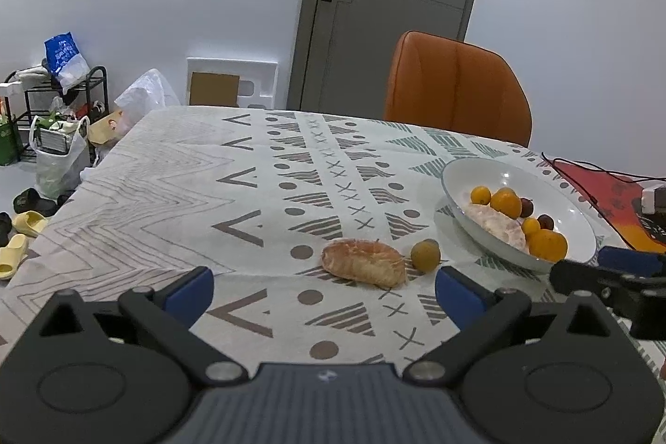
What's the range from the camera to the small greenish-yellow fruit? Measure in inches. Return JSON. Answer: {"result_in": 11.1}
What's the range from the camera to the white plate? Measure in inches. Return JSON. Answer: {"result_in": 15.1}
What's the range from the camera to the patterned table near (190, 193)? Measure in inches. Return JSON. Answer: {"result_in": 12.7}
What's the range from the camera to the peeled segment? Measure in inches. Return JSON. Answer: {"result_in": 10.6}
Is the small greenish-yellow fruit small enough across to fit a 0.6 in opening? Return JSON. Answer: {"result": false}
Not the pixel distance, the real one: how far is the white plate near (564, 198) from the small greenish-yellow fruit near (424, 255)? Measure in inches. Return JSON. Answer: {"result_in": 10.1}
